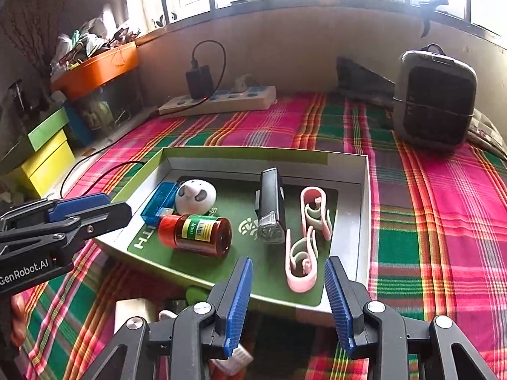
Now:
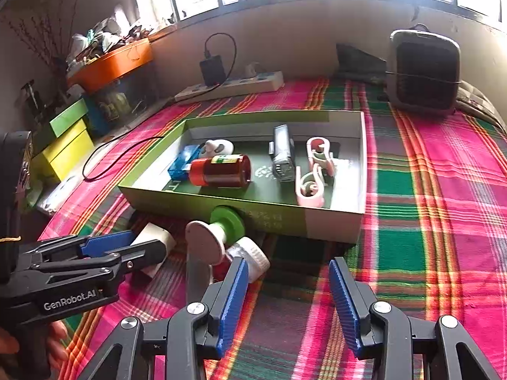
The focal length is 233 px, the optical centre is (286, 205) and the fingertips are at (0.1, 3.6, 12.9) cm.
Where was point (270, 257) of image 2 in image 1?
[252, 350]
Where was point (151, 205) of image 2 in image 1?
[123, 260]
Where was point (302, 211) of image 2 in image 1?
[291, 308]
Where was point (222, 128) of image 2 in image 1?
[204, 161]
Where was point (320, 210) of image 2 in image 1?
[310, 309]
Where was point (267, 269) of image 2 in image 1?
[248, 363]
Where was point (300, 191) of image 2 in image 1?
[289, 268]
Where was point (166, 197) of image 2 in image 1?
[136, 260]
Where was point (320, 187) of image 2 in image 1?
[314, 263]
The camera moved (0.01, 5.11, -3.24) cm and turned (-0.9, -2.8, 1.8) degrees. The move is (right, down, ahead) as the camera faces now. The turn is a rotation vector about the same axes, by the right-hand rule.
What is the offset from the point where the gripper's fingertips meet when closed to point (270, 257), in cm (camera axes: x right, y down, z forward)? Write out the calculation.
In image 1: (252, 350)
Lens distortion: too large to triangulate
Depth by eye ≈ 16.8 cm
Right of the camera ≈ -1.1 cm
Down from the camera ≈ 3.9 cm
From the fingertips = (right, down, depth) - fingertips = (-1.1, 3.9, 16.8) - (0.1, 3.6, 12.9) = (-1.2, 0.3, 3.9) cm
Would the fingertips close on that exact spot? no
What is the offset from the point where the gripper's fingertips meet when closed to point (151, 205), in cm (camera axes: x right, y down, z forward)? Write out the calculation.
In image 1: (123, 260)
Lens distortion: too large to triangulate
Depth by eye ≈ 20.5 cm
Right of the camera ≈ -13.5 cm
Down from the camera ≈ 0.0 cm
From the fingertips = (right, down, depth) - fingertips = (-13.5, 0.0, 20.5) - (0.1, 3.6, 12.9) = (-13.6, -3.6, 7.6) cm
Would the fingertips close on that exact spot? no
